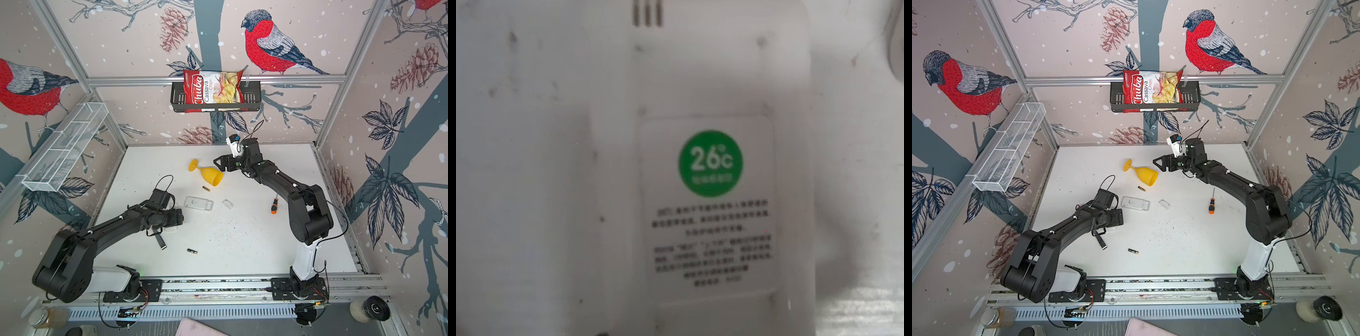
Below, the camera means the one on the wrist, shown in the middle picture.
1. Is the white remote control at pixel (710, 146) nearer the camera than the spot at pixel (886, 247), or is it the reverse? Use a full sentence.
Out of the white remote control at pixel (710, 146) and the spot at pixel (886, 247), closest to the camera is the white remote control at pixel (710, 146).
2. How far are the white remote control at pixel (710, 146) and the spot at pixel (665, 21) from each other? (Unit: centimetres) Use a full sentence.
A string stretched from the white remote control at pixel (710, 146) to the spot at pixel (665, 21) would measure 2.7 cm.
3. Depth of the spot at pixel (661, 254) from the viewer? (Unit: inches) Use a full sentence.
The z-distance from the camera to the spot at pixel (661, 254) is 3.3 in.
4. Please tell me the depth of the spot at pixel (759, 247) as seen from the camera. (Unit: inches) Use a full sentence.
Seen from the camera, the spot at pixel (759, 247) lies at a depth of 3.3 in.
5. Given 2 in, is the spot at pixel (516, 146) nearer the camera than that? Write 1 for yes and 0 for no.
0
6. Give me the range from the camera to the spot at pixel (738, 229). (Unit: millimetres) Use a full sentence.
Seen from the camera, the spot at pixel (738, 229) lies at a depth of 83 mm.
